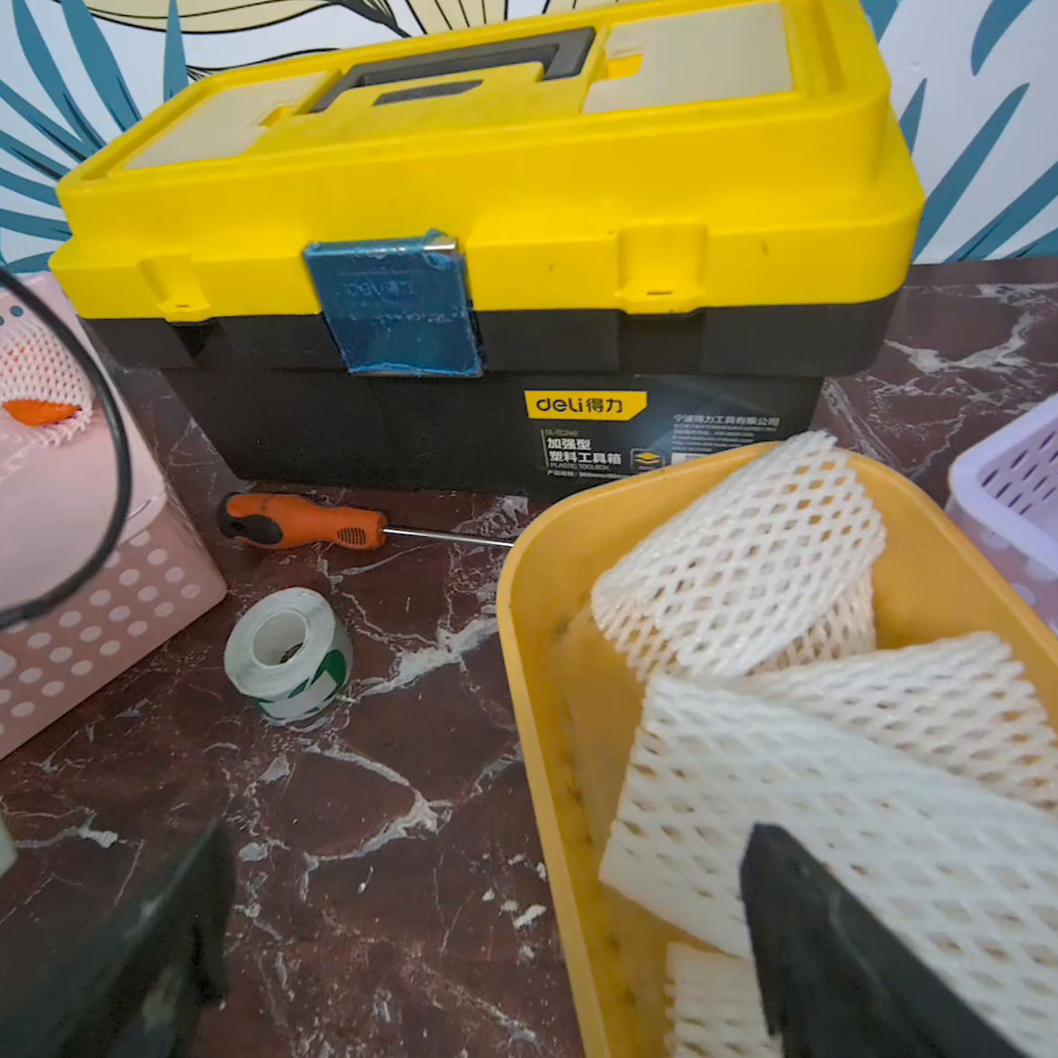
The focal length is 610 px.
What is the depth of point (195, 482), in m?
0.41
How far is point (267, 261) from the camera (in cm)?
24.4
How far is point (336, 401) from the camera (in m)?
0.31
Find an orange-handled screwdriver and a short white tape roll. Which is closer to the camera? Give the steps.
Orange-handled screwdriver: at (272, 521), depth ≈ 33.6 cm
Short white tape roll: at (290, 648), depth ≈ 29.6 cm
Depths: 29.6 < 33.6
Closer: short white tape roll
